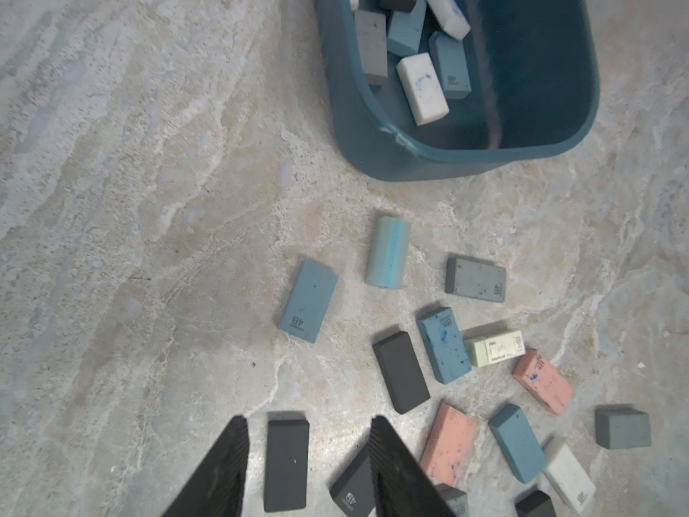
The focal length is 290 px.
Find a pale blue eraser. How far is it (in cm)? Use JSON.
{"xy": [388, 250], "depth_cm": 19.0}
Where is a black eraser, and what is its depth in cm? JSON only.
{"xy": [287, 461], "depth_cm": 17.1}
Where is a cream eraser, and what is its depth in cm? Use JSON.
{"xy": [493, 349], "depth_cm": 20.6}
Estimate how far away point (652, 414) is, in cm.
24.8
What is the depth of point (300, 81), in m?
0.202
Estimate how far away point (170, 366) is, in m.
0.169
